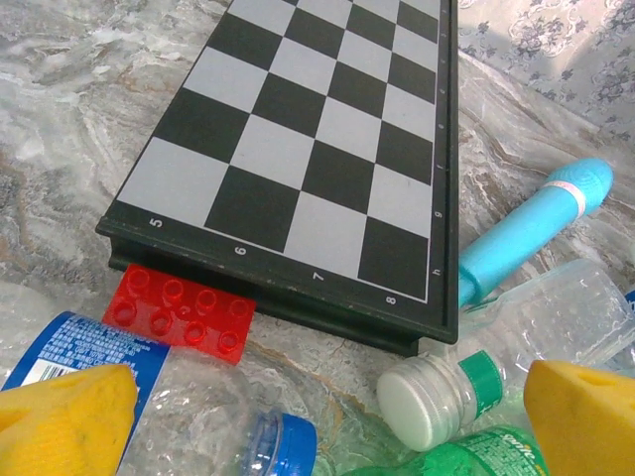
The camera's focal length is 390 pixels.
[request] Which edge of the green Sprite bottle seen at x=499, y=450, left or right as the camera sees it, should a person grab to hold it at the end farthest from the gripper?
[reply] Right
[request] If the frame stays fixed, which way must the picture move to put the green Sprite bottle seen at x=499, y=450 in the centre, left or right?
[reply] Left
